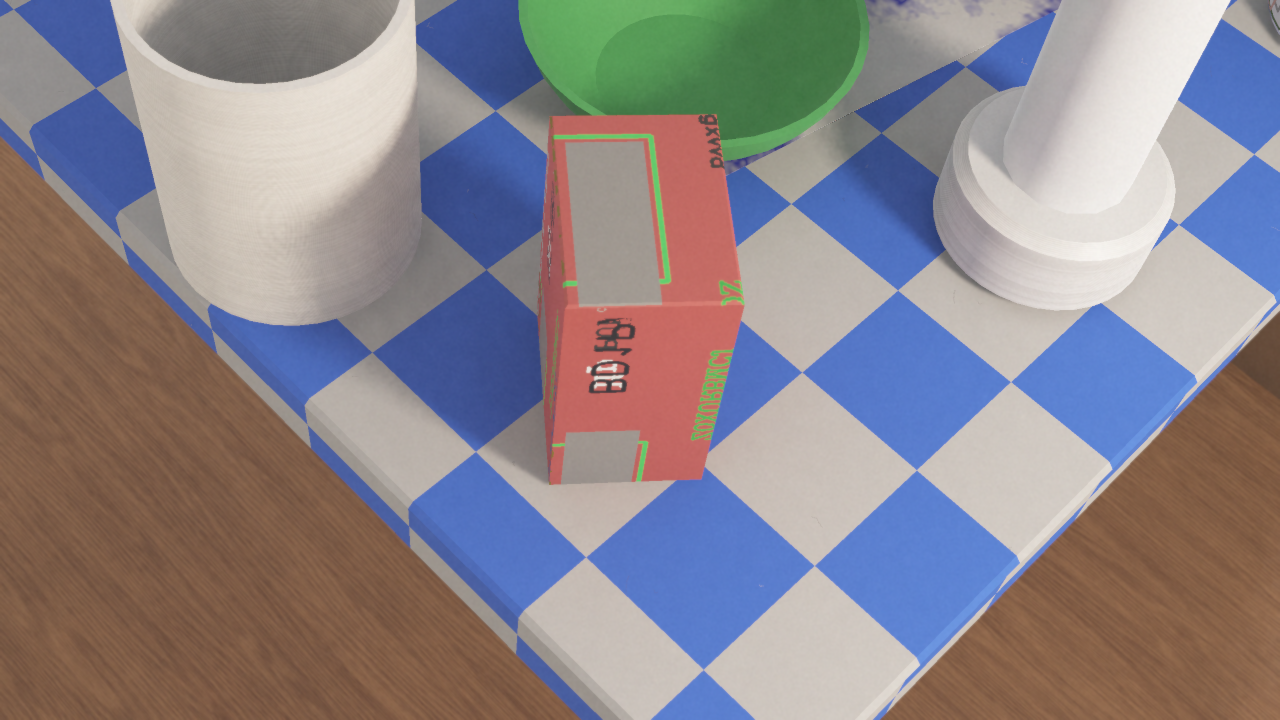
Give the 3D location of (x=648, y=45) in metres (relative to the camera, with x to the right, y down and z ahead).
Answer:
(0.003, -0.110, 0.588)

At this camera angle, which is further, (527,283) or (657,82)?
(657,82)

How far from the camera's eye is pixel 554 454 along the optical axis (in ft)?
1.571

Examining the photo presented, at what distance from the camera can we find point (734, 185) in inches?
22.15

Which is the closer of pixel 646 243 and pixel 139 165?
pixel 646 243

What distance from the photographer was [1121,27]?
0.459m

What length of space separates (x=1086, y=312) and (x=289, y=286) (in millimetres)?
254

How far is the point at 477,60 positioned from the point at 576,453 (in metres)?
0.171

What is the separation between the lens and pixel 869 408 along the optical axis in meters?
0.519

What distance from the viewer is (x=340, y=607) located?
4.076 feet

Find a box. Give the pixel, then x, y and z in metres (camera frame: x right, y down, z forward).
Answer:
(635,296), at (-0.001, -0.016, 0.420)

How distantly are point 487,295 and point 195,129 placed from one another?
0.385 feet

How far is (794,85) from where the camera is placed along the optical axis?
0.576 m

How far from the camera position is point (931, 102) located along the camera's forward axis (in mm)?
591

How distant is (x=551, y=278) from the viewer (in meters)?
0.461

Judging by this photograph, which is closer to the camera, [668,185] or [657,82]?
[668,185]

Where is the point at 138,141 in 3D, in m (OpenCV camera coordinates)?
(-0.164, -0.072, 0.550)

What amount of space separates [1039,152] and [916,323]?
2.64 inches
